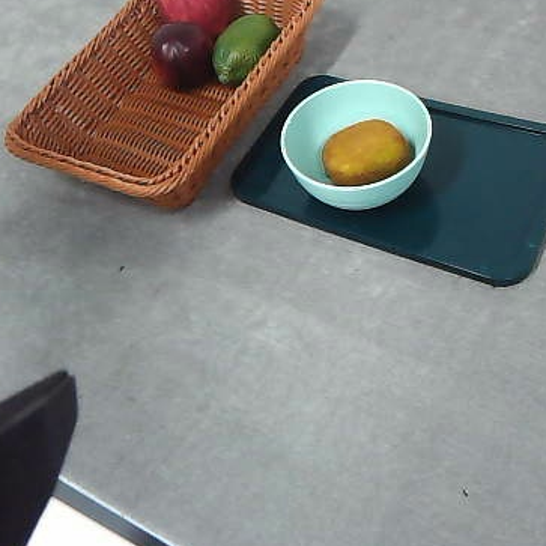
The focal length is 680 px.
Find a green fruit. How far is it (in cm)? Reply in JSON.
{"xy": [241, 48], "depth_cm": 62.4}
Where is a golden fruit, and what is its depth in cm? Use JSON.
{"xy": [369, 149], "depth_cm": 53.8}
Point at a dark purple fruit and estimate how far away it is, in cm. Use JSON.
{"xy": [181, 53], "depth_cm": 63.0}
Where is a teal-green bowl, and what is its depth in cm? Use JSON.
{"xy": [310, 178], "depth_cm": 55.2}
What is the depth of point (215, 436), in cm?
46.3
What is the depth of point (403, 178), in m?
0.523
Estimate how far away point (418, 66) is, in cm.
65.8
